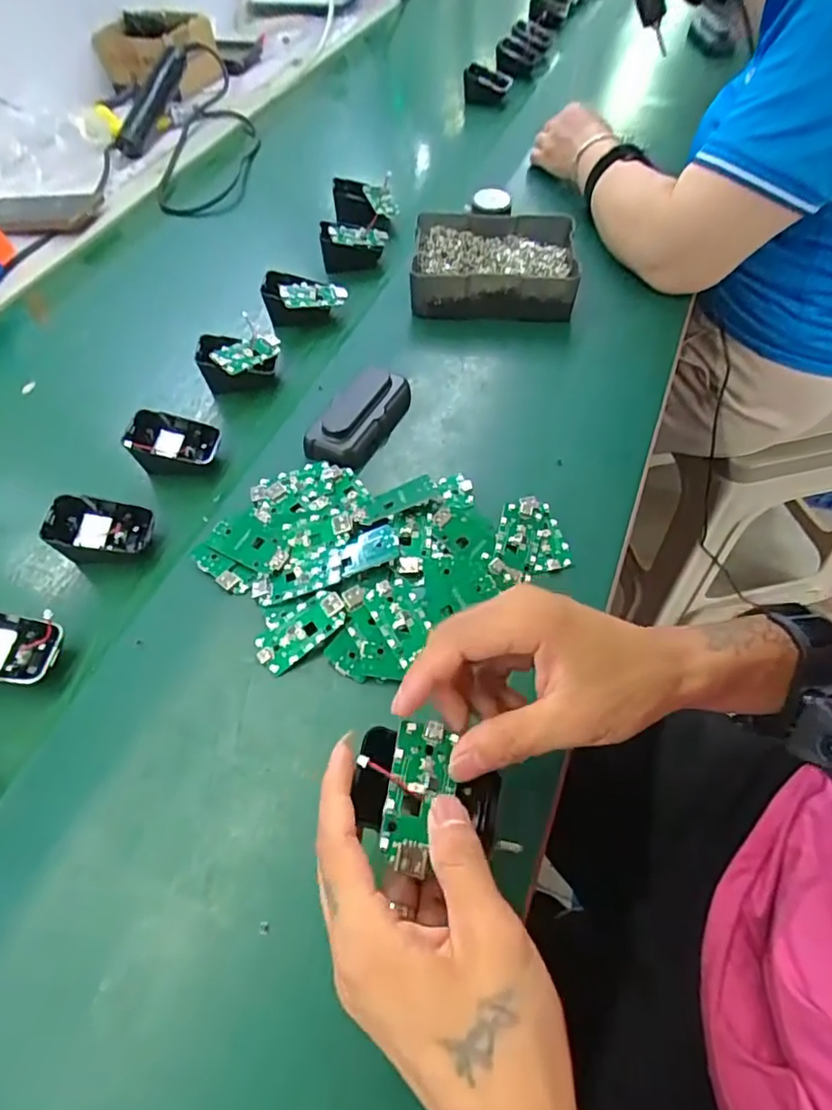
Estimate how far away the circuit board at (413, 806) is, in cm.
26.2
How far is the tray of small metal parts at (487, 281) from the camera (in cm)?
58.7
